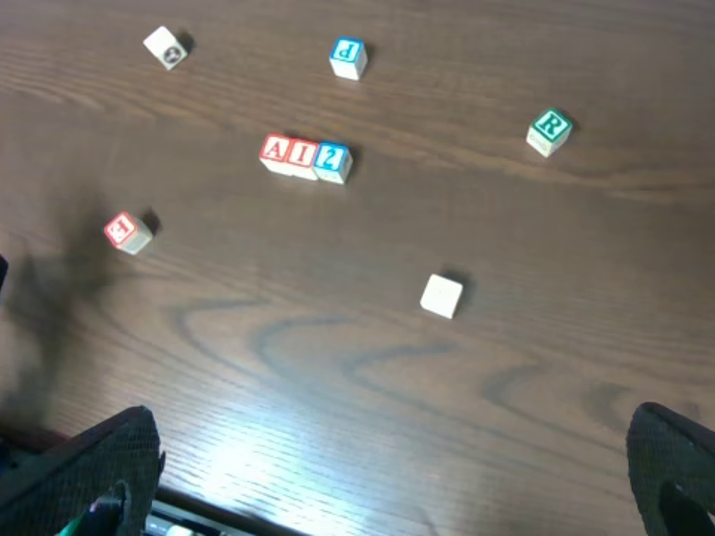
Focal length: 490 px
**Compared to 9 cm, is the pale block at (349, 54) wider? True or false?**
False.

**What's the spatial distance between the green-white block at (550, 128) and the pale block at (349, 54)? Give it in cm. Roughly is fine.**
23 cm.

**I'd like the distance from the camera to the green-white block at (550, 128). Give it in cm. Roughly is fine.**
47 cm.

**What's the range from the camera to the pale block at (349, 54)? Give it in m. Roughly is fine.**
0.53 m.

